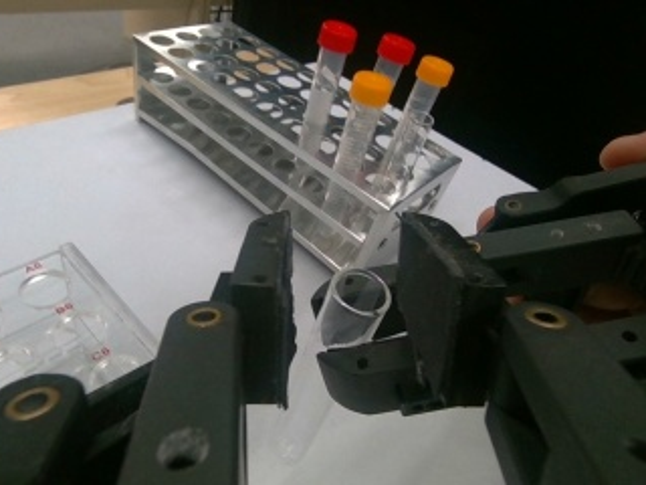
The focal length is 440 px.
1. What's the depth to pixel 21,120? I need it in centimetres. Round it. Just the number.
37
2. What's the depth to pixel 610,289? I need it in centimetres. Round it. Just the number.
15
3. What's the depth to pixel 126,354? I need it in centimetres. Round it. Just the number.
15
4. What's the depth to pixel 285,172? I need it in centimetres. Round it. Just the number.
30
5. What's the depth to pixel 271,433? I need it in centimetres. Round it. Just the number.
21
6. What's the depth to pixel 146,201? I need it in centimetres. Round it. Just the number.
30
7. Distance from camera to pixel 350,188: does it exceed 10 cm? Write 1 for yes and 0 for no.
1
